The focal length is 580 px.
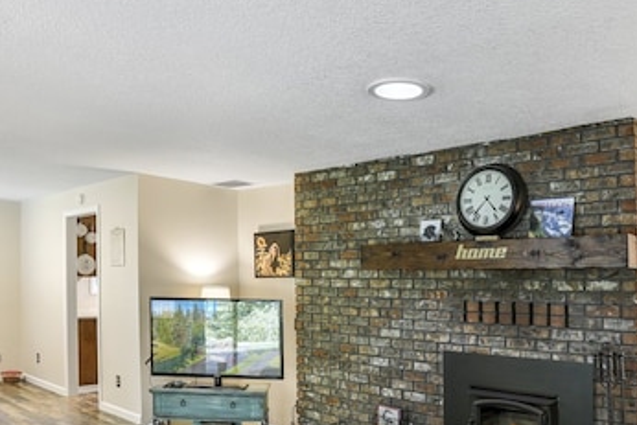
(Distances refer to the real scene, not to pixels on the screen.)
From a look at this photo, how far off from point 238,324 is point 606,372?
295 cm

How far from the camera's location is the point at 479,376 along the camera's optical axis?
3.60 metres

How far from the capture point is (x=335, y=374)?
446cm

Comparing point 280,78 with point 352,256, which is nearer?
point 280,78

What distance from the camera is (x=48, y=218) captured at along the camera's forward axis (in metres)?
6.66

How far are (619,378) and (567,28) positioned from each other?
78.3 inches

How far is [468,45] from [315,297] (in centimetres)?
284

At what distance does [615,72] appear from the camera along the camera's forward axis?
2524 mm

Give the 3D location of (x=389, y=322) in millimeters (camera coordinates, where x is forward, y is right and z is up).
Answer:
(4155, 526, -821)

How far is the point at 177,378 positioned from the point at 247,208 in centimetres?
176

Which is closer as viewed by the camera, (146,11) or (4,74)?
(146,11)

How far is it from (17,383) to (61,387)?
1009mm

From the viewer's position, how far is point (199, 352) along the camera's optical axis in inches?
195

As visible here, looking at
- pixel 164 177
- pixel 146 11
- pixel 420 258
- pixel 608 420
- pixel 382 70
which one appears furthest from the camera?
pixel 164 177

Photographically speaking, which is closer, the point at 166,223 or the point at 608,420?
the point at 608,420

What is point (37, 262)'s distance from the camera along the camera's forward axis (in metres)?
6.82

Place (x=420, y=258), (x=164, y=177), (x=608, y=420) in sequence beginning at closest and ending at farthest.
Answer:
(x=608, y=420) < (x=420, y=258) < (x=164, y=177)

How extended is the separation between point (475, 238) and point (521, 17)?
69.7 inches

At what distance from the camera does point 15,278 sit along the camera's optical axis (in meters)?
7.17

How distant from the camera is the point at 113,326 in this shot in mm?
5430

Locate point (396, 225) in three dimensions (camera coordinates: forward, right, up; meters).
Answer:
(4.17, 0.57, -0.11)

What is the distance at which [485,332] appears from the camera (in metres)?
3.63

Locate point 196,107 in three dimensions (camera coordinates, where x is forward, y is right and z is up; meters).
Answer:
(3.11, -0.63, 0.53)
